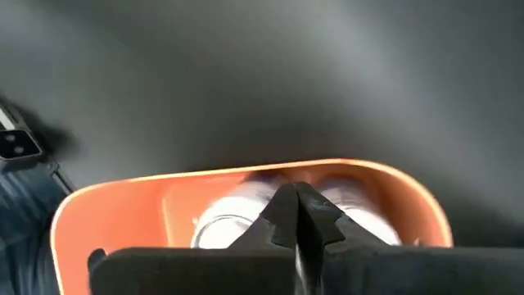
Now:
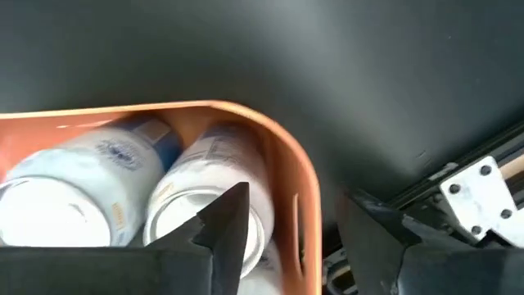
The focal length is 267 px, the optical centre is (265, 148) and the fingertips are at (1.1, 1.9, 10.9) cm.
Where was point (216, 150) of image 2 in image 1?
[346, 198]
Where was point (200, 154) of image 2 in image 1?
[337, 201]
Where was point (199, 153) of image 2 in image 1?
[334, 200]
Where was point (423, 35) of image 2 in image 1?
out of view
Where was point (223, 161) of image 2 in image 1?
[359, 207]
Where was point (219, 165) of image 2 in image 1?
[359, 210]
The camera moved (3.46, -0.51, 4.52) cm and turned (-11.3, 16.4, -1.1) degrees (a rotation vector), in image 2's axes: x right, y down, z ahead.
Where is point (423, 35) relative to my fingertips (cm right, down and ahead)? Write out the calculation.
Match in image 1: out of view, so can't triangulate
Estimated depth ≈ 21.3 cm
Right of the camera = (x - centre x) · depth / focal length = (423 - 265) · 21.3 / 267 = 12.6 cm
Down from the camera = (y - centre y) · depth / focal length = (35 - 148) · 21.3 / 267 = -9.0 cm
Offset = (right, down, depth) - fingertips = (12.6, -9.0, 21.3) - (1.1, 1.9, 10.9) = (11.5, -10.9, 10.4) cm
Between the fingers? no
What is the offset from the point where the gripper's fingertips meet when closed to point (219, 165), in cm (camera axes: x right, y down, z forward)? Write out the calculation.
Match in image 1: (359, 210)
Lens distortion: small
Without the rotation = (359, 210) rotated by (11.3, -16.4, 1.1) degrees = (277, 155)
Disparity in x = 277 - 219 = 58 px
Pixels from centre = 277 - 265 = 12 px
Depth = (focal length · move right - pixels from centre · move ahead) / disparity = (267 · 3.46 - 12 · 4.52) / 58 = (923.82 - 54.24) / 58 = 869.58 / 58 = 15.0 cm
Right of the camera = (x - centre x) · depth / focal length = (219 - 265) · 15.0 / 267 = -2.6 cm
Down from the camera = (y - centre y) · depth / focal length = (165 - 148) · 15.0 / 267 = 1.0 cm
Offset = (right, down, depth) - fingertips = (-2.6, 1.0, 15.0) - (1.1, 1.9, 10.9) = (-3.7, -0.9, 4.1) cm
Between the fingers? no
